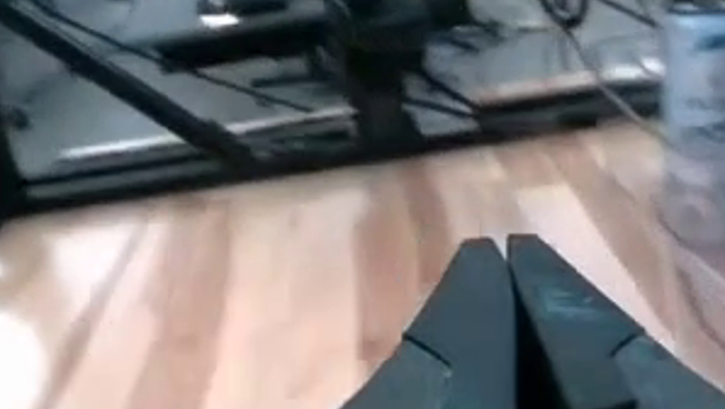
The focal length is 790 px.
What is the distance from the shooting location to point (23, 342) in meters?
0.550

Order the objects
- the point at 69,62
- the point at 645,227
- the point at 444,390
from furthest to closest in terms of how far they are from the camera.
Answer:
the point at 69,62, the point at 645,227, the point at 444,390

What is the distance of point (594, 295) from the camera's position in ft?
0.281

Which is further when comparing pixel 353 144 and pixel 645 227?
pixel 353 144

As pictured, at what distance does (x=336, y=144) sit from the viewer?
75.2cm

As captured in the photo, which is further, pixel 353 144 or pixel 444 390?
pixel 353 144

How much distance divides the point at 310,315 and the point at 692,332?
0.235 meters

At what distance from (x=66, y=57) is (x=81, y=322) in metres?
0.255

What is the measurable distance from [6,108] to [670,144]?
0.638 m

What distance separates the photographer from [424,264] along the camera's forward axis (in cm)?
56.3

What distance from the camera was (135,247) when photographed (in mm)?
665

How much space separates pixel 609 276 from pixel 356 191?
26.1 centimetres

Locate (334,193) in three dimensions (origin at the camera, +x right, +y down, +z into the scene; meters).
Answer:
(-0.023, -0.011, 0.703)

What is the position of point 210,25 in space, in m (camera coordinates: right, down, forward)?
(-0.222, -0.265, 1.166)

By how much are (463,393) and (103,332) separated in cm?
51.8

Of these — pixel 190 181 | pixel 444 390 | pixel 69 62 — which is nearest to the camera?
pixel 444 390

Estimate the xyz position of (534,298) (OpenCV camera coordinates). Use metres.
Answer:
(0.019, 0.010, 0.086)

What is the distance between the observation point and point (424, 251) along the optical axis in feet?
1.897

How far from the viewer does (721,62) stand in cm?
44.3

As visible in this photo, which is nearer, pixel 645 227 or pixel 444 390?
pixel 444 390

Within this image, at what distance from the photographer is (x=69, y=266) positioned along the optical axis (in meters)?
0.650

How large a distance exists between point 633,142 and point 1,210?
58.5 cm

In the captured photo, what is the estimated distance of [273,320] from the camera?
20.80 inches
